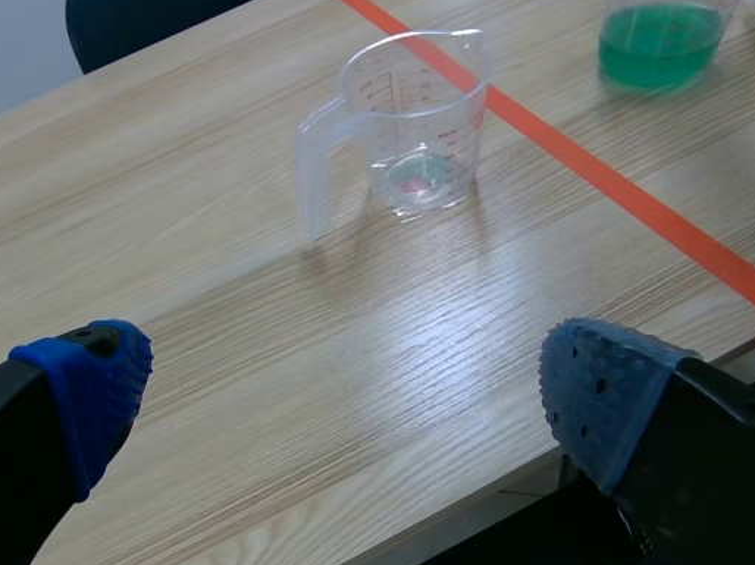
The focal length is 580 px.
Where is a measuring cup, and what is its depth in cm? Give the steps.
Pixel: (414, 121)
Edges: (299, 143), (481, 121)
Apparent span = sqrt((481 - 299)**2 + (143 - 121)**2) = 183 px
Real span ~ 11.1 cm
Distance = focal length * real span / apparent span = 580 * 11.1 / 183 = 35.2 cm
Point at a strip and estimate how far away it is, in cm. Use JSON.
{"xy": [738, 273], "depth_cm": 31.1}
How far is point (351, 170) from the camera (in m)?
0.433
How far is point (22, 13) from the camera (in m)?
0.896
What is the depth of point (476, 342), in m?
0.323
